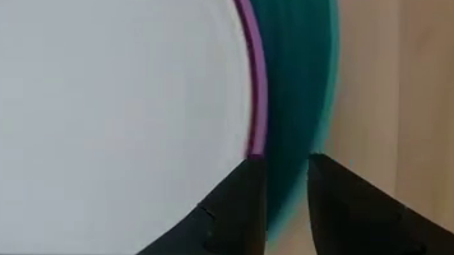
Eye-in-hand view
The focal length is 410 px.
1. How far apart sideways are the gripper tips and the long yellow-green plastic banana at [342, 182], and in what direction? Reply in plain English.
There isn't a long yellow-green plastic banana in this view.
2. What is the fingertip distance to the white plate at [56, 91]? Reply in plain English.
Approximately 13.4 centimetres.
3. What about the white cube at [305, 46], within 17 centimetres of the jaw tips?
I'd need a view that shows the white cube, and this one doesn't.
